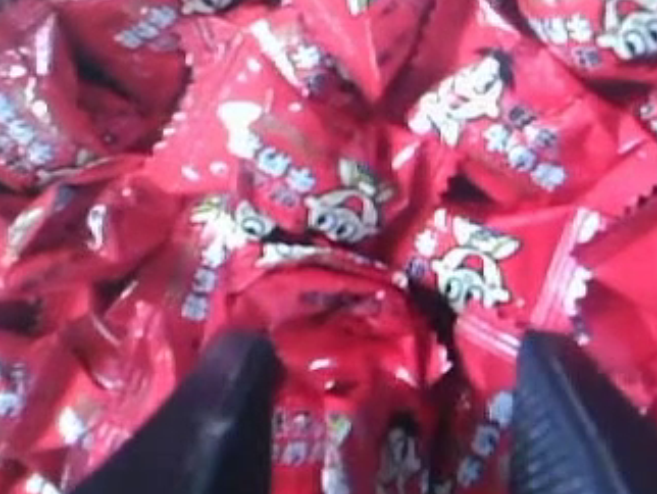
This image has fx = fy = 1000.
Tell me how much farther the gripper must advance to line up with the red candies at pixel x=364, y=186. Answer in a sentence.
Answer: Moving straight along its axis, the tool tip reaches the level of the red candies at pixel x=364, y=186 after 1.3 in.
